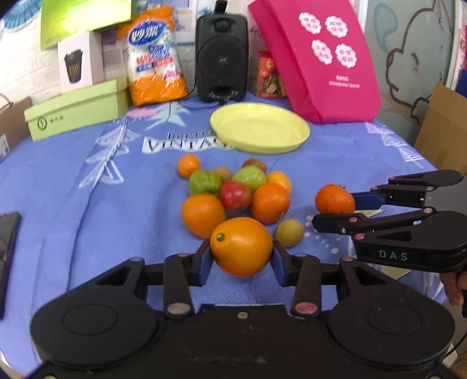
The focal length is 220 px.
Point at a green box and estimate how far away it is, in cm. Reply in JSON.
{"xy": [76, 109], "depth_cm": 36.7}
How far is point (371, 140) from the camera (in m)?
0.417
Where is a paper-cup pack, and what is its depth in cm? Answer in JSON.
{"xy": [156, 55], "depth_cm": 42.8}
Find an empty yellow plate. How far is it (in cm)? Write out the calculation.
Location: (260, 131)
Edges: (209, 124), (310, 132)
Size in pixels = √((310 − 209)² + (132 − 124)²) = 101 px
Actual size ≈ 18.3 cm
Depth = focal length × actual size / size in pixels = 220 × 18.3 / 101 = 39.9 cm
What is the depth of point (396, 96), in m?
0.748
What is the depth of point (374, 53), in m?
0.595
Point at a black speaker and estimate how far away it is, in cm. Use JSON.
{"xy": [221, 57], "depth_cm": 43.3}
